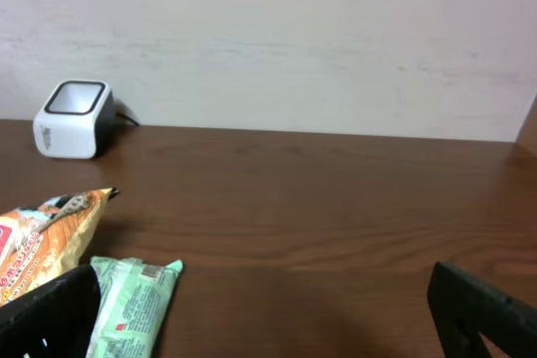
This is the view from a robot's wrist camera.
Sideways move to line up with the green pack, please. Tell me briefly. About 0.096 meters to the left, I think.
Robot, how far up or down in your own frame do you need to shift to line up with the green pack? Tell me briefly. Roughly 0.117 meters down.
